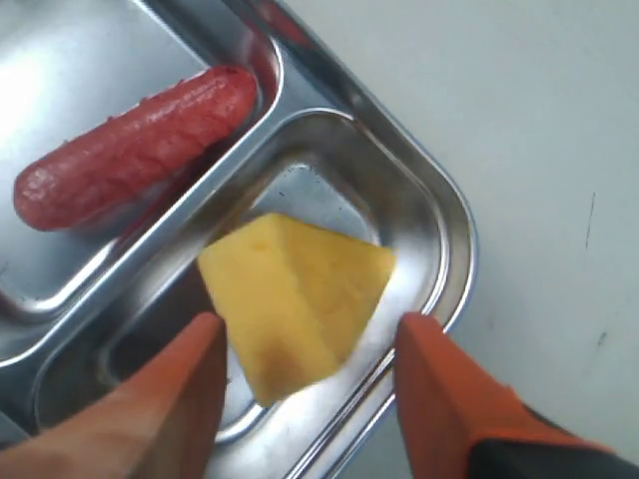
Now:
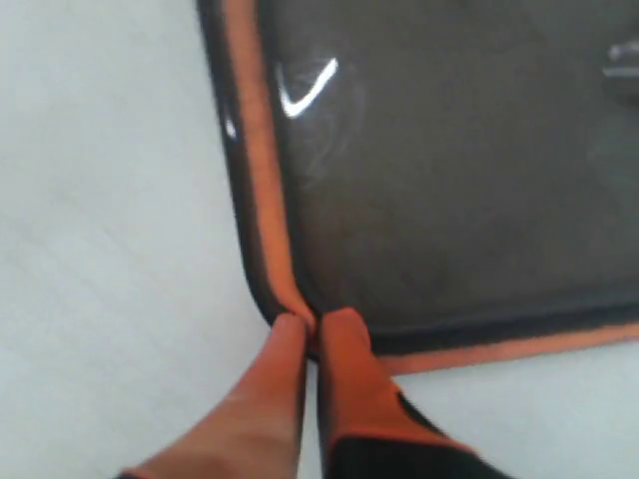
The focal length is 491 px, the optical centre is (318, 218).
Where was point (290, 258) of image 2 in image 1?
out of view
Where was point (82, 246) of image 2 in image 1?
out of view
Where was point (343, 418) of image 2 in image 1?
on the gripper
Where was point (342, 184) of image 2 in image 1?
out of view
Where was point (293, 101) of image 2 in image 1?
out of view
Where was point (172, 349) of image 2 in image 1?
out of view
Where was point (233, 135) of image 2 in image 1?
out of view
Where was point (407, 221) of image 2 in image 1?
out of view
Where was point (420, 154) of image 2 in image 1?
out of view
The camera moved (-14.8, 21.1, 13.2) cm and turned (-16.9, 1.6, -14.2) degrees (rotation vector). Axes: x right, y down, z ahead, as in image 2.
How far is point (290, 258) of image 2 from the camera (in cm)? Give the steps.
Same point in image 1: out of view, so can't triangulate
Depth by eye ≈ 12.7 cm
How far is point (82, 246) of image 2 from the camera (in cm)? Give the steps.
Same point in image 1: out of view, so can't triangulate
Depth by eye ≈ 11.7 cm
